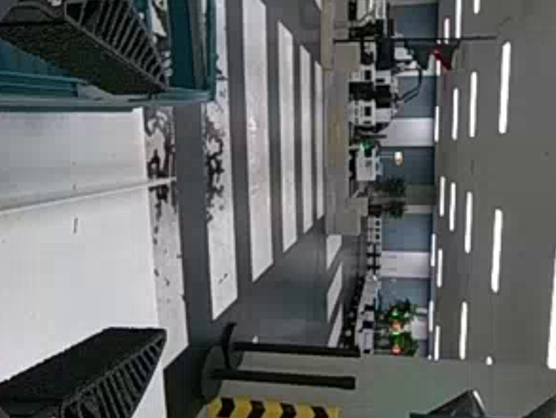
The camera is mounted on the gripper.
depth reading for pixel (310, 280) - 5.51m
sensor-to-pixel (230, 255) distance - 2.86m
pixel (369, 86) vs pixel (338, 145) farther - pixel (369, 86)
